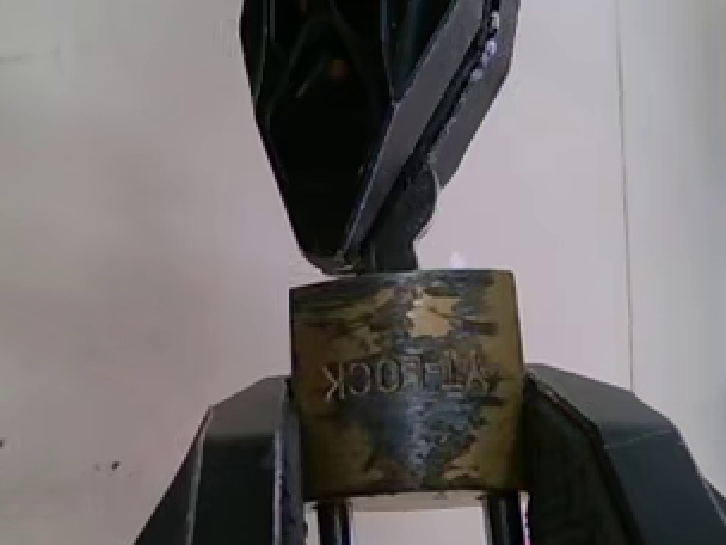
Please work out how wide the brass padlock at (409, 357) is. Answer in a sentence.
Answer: The real-world width of the brass padlock at (409, 357) is close to 2.3 centimeters.
